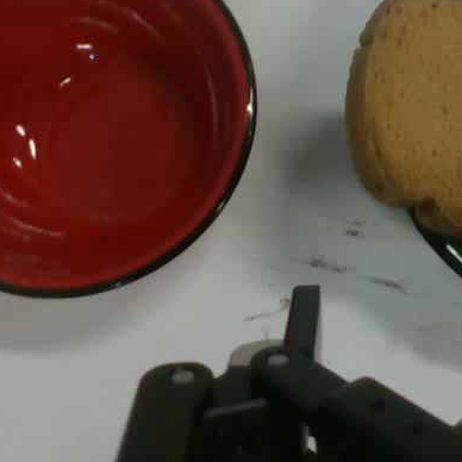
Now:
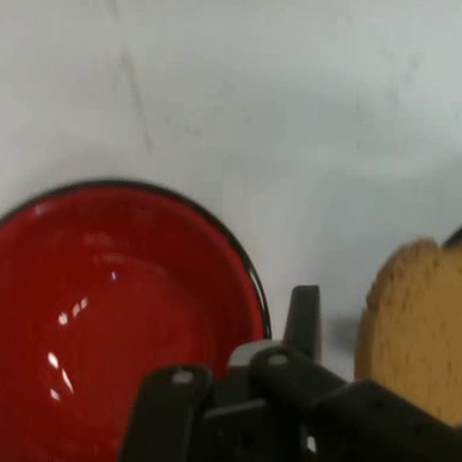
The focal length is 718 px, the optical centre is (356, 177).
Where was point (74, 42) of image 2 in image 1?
out of view
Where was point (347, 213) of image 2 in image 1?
[338, 9]
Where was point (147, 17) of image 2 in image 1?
out of view
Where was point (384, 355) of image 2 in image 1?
[378, 86]
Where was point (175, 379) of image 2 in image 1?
on the gripper
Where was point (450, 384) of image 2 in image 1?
[446, 129]
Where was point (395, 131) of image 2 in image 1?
out of view
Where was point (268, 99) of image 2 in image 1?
out of view
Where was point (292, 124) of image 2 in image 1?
out of view
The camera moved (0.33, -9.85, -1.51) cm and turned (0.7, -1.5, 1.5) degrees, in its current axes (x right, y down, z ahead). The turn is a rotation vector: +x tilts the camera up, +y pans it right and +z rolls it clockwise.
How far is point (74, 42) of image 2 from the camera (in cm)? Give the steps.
Match in image 1: out of view, so can't triangulate
Depth by eye ≈ 40.0 cm
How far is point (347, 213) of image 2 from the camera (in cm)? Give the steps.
Match in image 1: (338, 9)
Lens distortion: small
Corrected for the turn = (338, 9) rotated by (-0.7, 1.5, -1.5) degrees = (353, 19)
Parallax in y = 19 − 213 = -194 px
Pixels from centre = 19 − 177 = -158 px
Depth = (focal length × move down − pixels from centre × move ahead) / parallax = (718 × (-9.85) − (-158) × (-1.51)) / (-194) = (-7072.3 − 238.58) / (-194) = -7310.88 / (-194) = 37.7 cm
